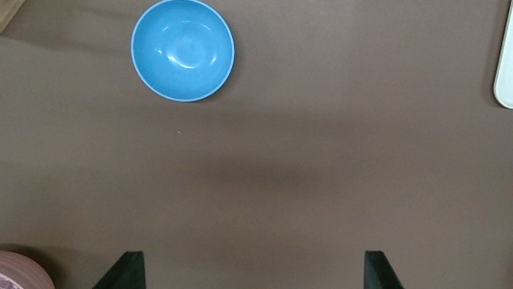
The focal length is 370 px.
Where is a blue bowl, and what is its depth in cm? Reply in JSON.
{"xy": [183, 51], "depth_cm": 52.3}
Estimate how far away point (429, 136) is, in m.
0.573
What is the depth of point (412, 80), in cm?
55.5
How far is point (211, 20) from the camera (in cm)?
49.8
